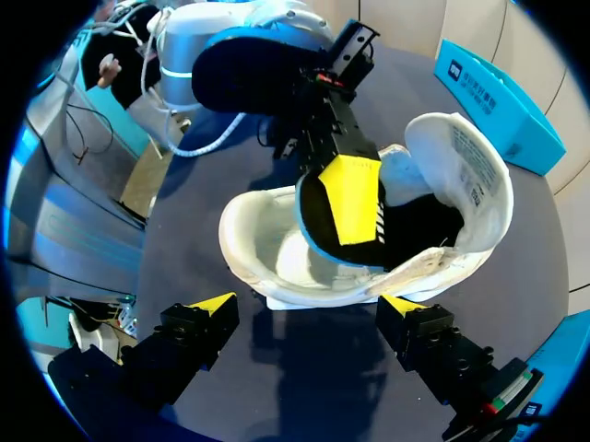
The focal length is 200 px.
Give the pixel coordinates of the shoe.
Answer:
(267, 253)

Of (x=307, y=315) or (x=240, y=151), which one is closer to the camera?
(x=307, y=315)

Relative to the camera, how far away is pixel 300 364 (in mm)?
163

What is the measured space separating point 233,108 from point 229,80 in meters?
0.025

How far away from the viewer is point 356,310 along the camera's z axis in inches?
7.06

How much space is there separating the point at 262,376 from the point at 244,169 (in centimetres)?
26.2

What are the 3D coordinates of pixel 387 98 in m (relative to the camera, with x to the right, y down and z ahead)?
(0.158, -0.255, 0.299)

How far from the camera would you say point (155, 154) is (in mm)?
1463

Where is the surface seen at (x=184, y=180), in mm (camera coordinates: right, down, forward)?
(-200, -76, 263)

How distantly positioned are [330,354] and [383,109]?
14.97 inches

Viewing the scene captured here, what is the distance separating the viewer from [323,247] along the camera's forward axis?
0.089 m

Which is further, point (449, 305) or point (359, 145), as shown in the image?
point (449, 305)

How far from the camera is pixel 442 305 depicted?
16.8cm

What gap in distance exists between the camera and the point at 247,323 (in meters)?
0.182

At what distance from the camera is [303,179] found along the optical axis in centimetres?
9.3

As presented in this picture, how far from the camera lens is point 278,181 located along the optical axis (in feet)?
0.792

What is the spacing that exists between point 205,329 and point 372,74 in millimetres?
536

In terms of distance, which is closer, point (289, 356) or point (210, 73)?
point (210, 73)
